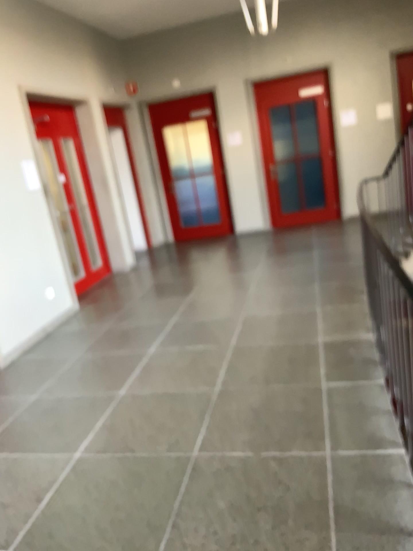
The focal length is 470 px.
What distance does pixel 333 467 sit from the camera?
221cm

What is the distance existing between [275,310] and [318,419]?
178 centimetres

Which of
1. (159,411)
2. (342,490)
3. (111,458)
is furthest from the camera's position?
(159,411)

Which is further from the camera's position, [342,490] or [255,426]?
[255,426]

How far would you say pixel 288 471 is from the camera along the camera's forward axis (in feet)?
7.32

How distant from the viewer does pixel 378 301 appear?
2752mm

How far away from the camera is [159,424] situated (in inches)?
110

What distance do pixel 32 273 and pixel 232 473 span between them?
10.7 feet

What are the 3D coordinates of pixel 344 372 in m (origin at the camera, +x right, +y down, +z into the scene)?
(0.89, 0.64, 3.03)

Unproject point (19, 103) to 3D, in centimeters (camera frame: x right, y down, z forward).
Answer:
(-191, -173, 475)

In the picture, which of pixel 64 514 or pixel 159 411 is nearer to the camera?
pixel 64 514

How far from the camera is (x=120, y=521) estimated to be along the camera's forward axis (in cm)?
209

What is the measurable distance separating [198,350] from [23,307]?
1.90 m

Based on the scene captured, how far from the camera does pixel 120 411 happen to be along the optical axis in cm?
301

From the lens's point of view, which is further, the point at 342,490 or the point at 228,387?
the point at 228,387

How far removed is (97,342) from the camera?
4.28m

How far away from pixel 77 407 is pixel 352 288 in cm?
279

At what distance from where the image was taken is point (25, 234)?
185 inches

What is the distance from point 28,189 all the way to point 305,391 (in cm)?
351

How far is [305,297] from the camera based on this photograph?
14.8 ft

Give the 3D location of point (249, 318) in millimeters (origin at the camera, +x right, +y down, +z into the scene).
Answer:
(379, 401, 4195)

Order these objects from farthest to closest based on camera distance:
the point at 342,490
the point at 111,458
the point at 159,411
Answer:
1. the point at 159,411
2. the point at 111,458
3. the point at 342,490

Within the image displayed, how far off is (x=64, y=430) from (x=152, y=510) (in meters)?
1.00
